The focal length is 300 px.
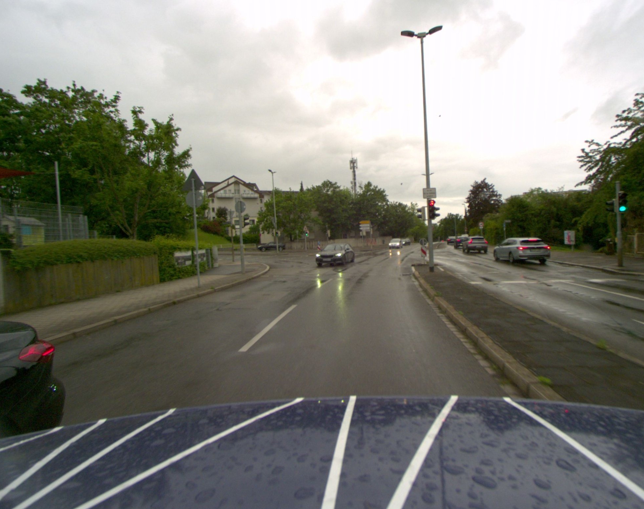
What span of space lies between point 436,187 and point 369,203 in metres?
50.4

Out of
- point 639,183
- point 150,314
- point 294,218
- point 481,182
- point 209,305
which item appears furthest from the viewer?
point 481,182

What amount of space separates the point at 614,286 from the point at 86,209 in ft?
108

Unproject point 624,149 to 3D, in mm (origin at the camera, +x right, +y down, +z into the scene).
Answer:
(21264, -7367, 18624)

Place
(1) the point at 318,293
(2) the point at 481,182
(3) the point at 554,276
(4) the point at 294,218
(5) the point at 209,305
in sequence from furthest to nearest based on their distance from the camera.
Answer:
(2) the point at 481,182, (4) the point at 294,218, (3) the point at 554,276, (1) the point at 318,293, (5) the point at 209,305

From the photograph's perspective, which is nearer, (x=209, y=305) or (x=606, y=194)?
(x=209, y=305)

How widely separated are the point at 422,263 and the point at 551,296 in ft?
39.3

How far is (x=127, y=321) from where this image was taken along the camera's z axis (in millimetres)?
6915

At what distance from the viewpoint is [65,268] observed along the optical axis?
29.8ft

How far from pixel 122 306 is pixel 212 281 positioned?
497 centimetres

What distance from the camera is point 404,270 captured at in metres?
15.4

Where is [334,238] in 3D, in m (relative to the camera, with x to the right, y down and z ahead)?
(2.90, -3.34, 60.67)

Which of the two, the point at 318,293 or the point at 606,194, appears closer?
the point at 318,293

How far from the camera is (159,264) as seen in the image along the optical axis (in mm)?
13042

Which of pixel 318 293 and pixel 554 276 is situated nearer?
pixel 318 293

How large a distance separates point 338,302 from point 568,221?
45350 mm

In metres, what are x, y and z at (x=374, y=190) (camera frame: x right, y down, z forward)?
(11.47, -13.50, 62.12)

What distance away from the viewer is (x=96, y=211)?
25.5m

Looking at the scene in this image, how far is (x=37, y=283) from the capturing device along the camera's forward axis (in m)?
8.37

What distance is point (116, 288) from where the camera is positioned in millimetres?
10729

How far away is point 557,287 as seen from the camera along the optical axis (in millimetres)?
8941

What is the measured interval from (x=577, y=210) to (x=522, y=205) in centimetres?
843

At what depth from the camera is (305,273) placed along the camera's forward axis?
16.8 m
